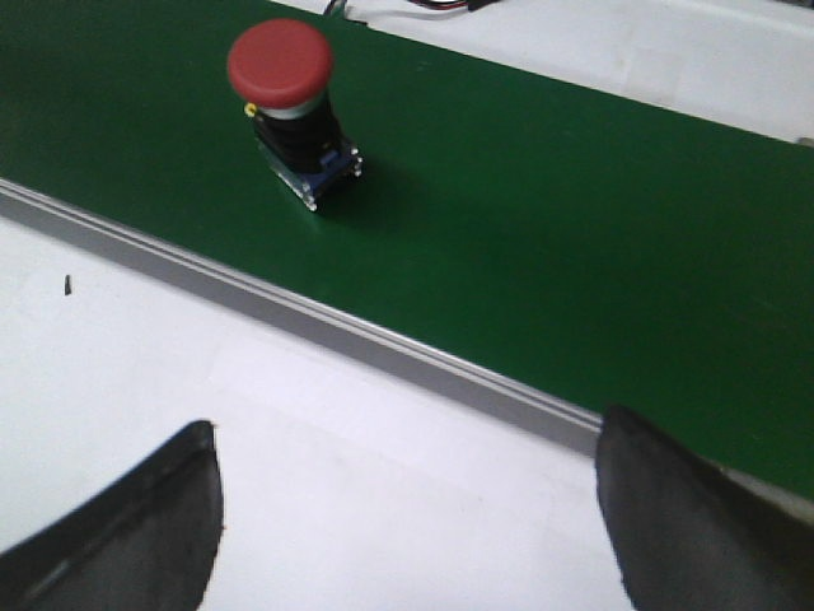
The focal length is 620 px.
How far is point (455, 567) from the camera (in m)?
0.284
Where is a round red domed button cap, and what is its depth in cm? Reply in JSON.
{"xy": [281, 60], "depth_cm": 21.5}
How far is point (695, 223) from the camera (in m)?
0.268
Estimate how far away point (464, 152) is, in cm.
29.2
